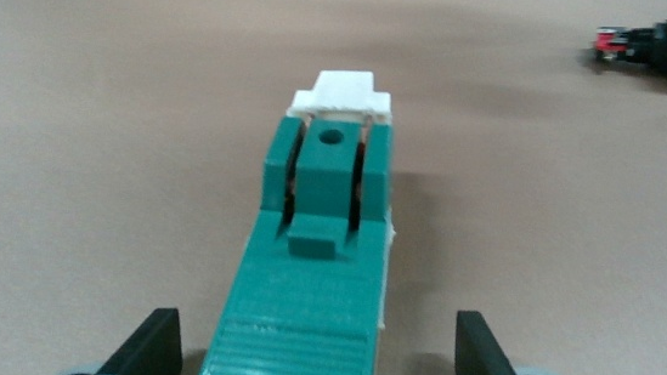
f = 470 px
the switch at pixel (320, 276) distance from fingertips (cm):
3.9
